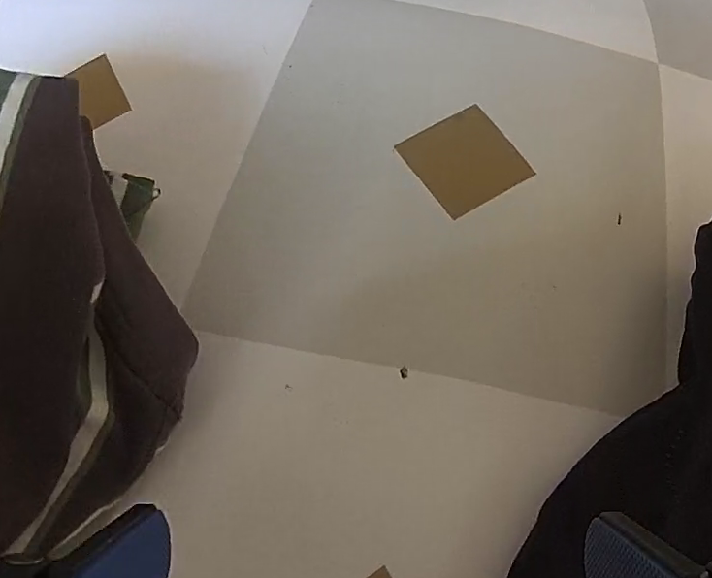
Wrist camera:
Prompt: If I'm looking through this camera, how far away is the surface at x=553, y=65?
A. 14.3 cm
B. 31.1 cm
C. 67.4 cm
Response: B

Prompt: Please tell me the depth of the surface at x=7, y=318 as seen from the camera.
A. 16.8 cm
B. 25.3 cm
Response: A

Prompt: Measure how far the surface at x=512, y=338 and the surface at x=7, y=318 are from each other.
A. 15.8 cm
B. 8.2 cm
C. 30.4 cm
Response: A

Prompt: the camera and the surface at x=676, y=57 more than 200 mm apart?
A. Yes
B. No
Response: A

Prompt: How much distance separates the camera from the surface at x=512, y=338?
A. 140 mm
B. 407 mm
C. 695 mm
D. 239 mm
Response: D

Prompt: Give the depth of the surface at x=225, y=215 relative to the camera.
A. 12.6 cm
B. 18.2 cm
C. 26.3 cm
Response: C

